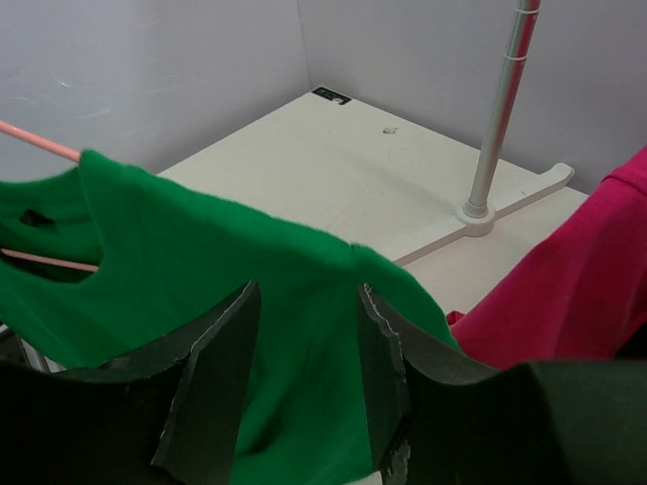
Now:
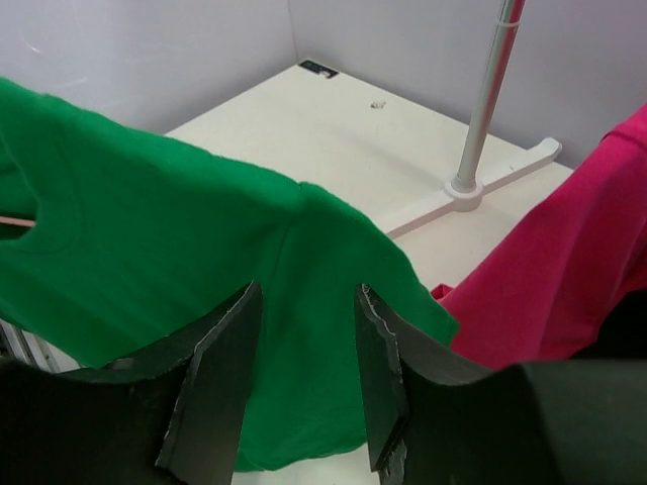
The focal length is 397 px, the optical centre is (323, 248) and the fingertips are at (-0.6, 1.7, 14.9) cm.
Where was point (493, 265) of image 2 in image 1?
[499, 298]
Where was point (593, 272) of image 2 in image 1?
[599, 308]
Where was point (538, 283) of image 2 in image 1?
[545, 318]
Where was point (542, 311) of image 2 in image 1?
[549, 346]
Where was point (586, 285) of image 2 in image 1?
[593, 320]
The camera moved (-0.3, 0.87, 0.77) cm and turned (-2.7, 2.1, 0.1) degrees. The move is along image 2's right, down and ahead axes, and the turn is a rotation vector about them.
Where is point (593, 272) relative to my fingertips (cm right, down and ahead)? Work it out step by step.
In image 1: (599, 308)
Lens distortion: small
Without the rotation = (599, 308) rotated by (2.7, -2.1, -0.1) degrees = (577, 287)
Parallax in x = 577 - 593 = -16 px
Pixels from centre = 577 - 323 = 254 px
Depth = (focal length × move right - pixels from centre × move ahead) / parallax = (397 × (-0.3) - 254 × 0.77) / (-16) = (-119.1 - 195.58) / (-16) = -314.68 / (-16) = 19.7 cm
Right of the camera ≈ 13.6 cm
Down from the camera ≈ 1.2 cm
Offset = (right, down, depth) - fingertips = (13.6, 1.2, 19.7) - (-0.6, 1.7, 14.9) = (14.2, -0.5, 4.8) cm
If I closed now, would that point be between the fingertips? no
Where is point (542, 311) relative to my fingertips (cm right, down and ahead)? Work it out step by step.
In image 1: (549, 346)
Lens distortion: small
Without the rotation = (549, 346) rotated by (2.7, -2.1, -0.1) degrees = (528, 324)
Parallax in x = 528 - 542 = -14 px
Pixels from centre = 528 - 323 = 205 px
Depth = (focal length × move right - pixels from centre × move ahead) / parallax = (397 × (-0.3) - 205 × 0.77) / (-14) = (-119.1 - 157.85) / (-14) = -276.95 / (-14) = 19.8 cm
Right of the camera = (x - centre x) × depth / focal length = (542 - 323) × 19.8 / 397 = 10.9 cm
Down from the camera = (y - centre y) × depth / focal length = (311 - 248) × 19.8 / 397 = 3.1 cm
Offset = (right, down, depth) - fingertips = (10.9, 3.1, 19.8) - (-0.6, 1.7, 14.9) = (11.5, 1.4, 4.9) cm
If I closed now, would that point be between the fingertips? no
